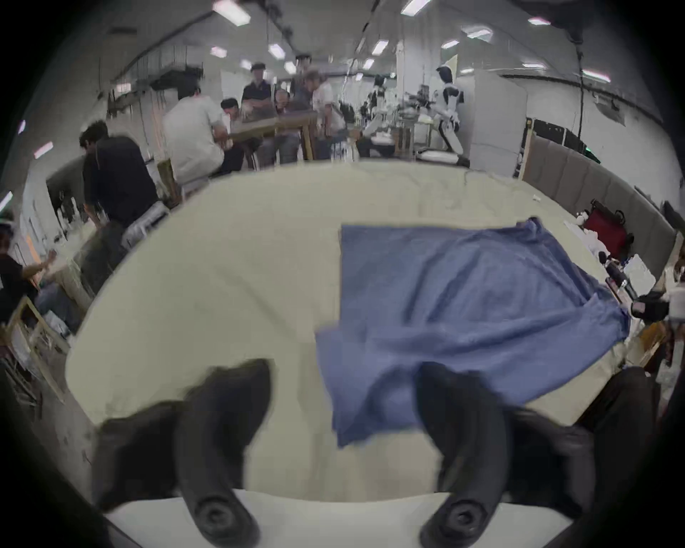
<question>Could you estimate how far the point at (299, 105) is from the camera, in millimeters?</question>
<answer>1429 millimeters</answer>
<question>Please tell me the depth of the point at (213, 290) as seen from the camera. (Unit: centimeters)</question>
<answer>31.2 centimeters</answer>
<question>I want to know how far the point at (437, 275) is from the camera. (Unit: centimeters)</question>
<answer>30.1 centimeters</answer>
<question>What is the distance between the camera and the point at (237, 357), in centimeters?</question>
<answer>22.4 centimeters</answer>
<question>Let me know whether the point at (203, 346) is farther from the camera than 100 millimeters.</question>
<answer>yes</answer>
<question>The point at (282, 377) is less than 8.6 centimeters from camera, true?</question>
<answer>no</answer>
